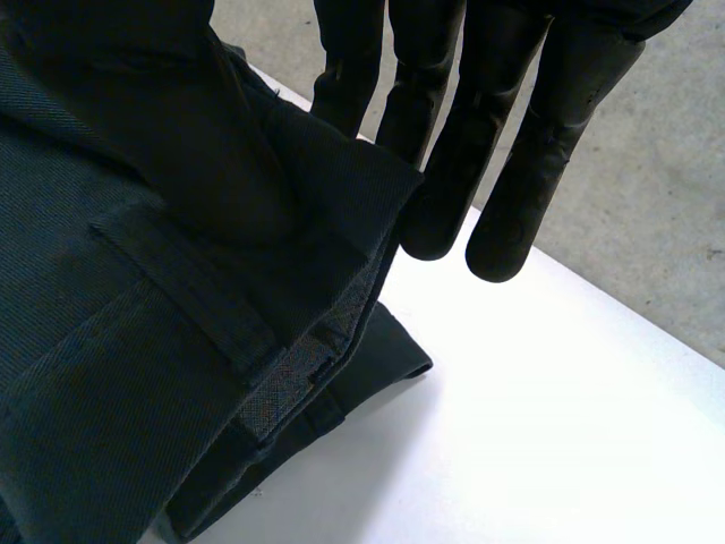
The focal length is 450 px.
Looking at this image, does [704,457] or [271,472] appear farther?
[704,457]

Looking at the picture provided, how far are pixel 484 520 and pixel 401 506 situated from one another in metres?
0.043

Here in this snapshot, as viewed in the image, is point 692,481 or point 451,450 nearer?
point 451,450

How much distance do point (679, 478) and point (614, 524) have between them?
0.097 m

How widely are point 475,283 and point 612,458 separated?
0.174 metres

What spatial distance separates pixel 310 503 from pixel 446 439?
0.086m

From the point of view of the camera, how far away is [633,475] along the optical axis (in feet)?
0.900

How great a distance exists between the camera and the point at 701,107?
0.481 meters

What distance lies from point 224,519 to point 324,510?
0.128 ft

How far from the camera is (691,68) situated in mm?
476

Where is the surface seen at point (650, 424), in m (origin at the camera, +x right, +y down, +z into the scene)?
(0.223, 0.119, 0.336)

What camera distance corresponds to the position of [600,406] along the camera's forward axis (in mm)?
326

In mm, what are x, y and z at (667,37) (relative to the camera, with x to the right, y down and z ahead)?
(335, -249, 479)

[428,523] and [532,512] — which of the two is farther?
[532,512]

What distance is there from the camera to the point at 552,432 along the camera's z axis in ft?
0.897

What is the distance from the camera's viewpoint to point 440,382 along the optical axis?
0.265 metres

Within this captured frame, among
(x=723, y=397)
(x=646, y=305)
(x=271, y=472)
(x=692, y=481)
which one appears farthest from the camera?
(x=646, y=305)

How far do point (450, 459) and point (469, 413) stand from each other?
41 mm

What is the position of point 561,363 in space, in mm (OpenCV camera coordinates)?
(162, 76, 354)

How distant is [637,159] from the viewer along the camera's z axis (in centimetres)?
52.1

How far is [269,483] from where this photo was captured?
0.560 ft

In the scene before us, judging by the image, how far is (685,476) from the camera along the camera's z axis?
0.298m

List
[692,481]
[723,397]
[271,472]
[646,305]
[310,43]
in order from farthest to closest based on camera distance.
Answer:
[310,43] > [646,305] > [723,397] > [692,481] > [271,472]
